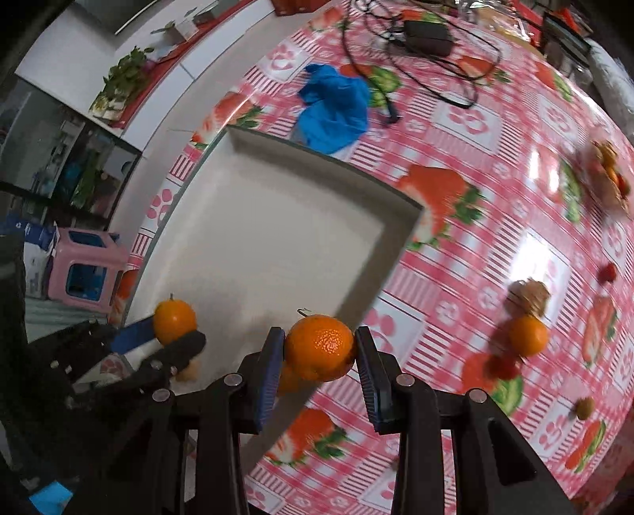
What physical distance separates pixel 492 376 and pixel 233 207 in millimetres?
288

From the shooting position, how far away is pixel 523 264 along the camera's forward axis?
160 mm

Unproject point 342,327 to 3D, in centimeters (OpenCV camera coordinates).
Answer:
(1.1, 2.7, 11.2)

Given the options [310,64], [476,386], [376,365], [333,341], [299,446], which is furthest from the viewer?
[310,64]

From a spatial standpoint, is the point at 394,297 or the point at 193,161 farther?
the point at 193,161

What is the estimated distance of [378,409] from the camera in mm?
65

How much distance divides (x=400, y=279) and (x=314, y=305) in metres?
0.072

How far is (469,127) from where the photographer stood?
18.4 centimetres

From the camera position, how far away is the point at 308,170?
0.686ft

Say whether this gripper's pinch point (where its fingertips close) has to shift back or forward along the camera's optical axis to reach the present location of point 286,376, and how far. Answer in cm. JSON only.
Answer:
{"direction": "forward", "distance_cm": 3.8}

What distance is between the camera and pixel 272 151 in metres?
0.216

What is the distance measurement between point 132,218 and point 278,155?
1.290 m

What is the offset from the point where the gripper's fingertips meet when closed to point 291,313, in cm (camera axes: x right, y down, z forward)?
(-2.4, -0.1, 6.9)

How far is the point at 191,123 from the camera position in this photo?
1018 millimetres

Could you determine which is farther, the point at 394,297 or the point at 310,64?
the point at 310,64

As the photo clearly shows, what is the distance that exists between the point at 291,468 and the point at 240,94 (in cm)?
41.2

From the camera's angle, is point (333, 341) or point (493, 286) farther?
point (493, 286)

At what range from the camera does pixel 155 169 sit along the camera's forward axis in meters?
1.034

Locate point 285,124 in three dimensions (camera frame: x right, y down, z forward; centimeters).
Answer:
(-3.7, -15.9, 23.0)

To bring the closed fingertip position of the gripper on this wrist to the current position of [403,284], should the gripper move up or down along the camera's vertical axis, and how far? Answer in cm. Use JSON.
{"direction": "up", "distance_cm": 2.6}

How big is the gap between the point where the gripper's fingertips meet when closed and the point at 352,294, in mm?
68

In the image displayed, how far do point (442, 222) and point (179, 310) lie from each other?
0.707 ft

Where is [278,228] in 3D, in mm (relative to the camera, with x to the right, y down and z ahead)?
(-36, -37, 211)

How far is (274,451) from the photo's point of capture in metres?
0.187

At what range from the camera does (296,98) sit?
0.765ft

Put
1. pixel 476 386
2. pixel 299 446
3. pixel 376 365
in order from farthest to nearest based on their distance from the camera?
pixel 299 446 > pixel 476 386 > pixel 376 365

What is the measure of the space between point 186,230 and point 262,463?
26.0 centimetres
